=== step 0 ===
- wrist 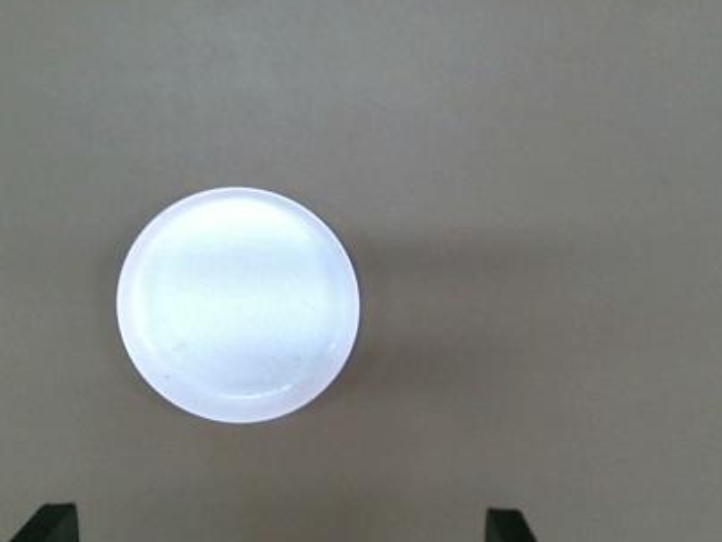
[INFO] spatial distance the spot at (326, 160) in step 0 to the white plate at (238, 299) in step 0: 5 in
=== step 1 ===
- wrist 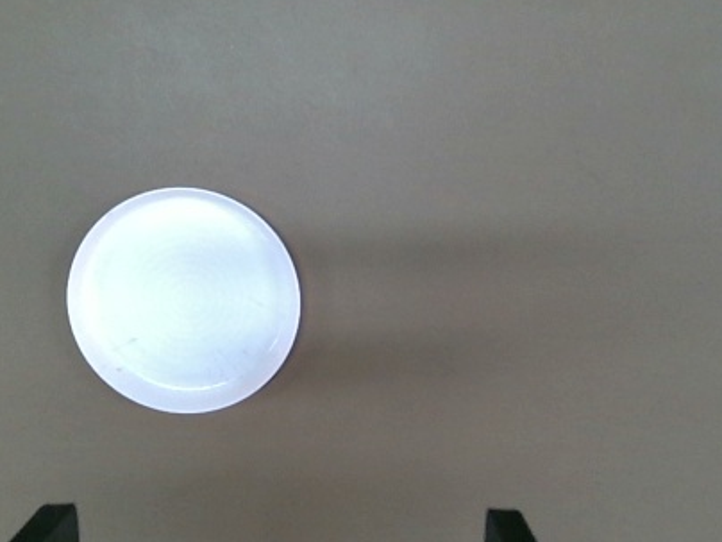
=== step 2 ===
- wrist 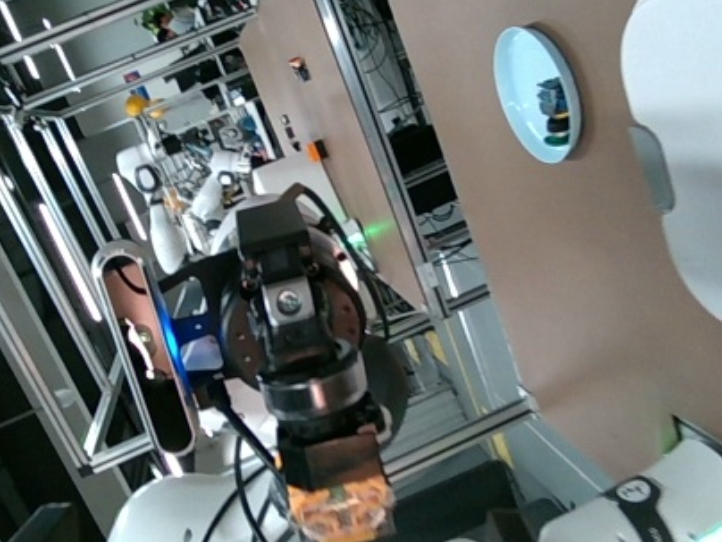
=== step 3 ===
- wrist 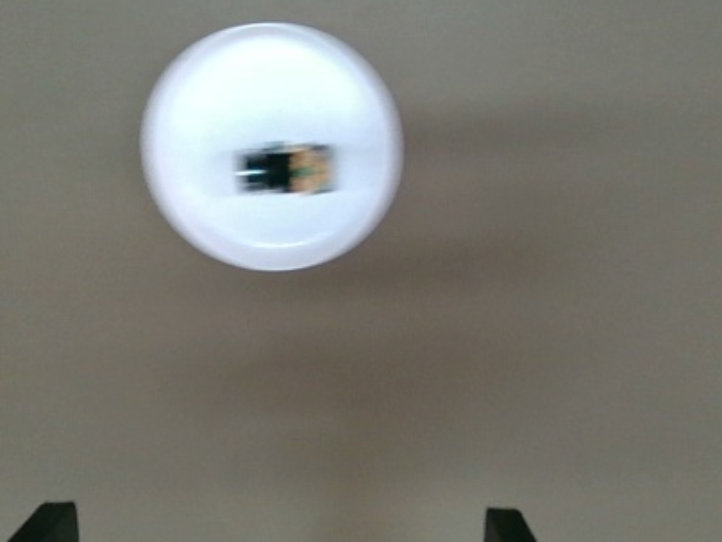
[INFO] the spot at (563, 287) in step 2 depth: 44 in
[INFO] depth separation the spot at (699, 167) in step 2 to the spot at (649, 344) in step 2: 19 in
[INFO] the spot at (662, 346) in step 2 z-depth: 35 in
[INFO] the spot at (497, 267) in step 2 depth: 54 in
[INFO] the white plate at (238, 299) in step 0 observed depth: 21 in
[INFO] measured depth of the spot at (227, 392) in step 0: 22 in
